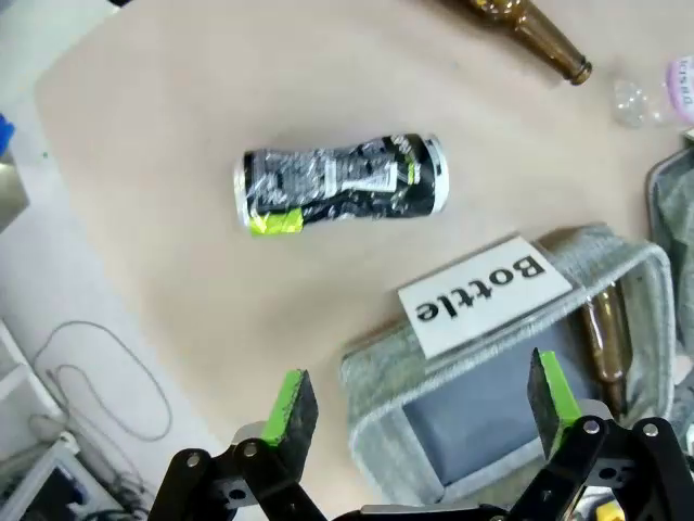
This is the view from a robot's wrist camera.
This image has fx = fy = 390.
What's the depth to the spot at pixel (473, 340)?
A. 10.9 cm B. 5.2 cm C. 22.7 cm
C
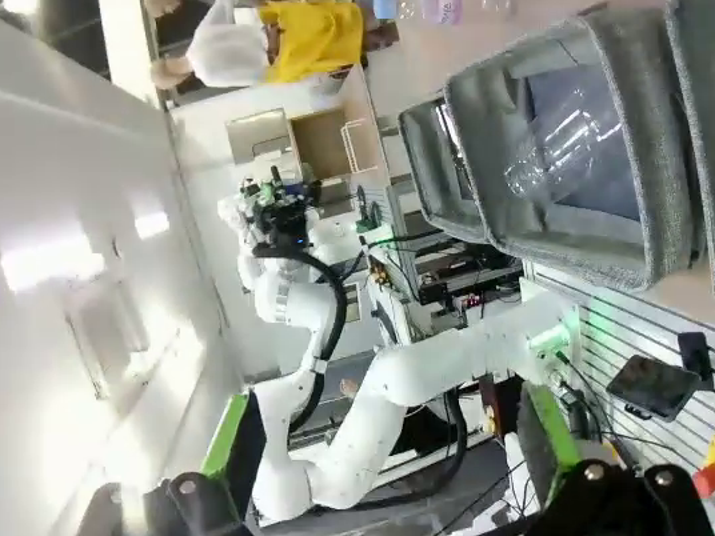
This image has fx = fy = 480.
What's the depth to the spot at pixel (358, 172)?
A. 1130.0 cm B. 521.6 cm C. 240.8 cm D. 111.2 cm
C
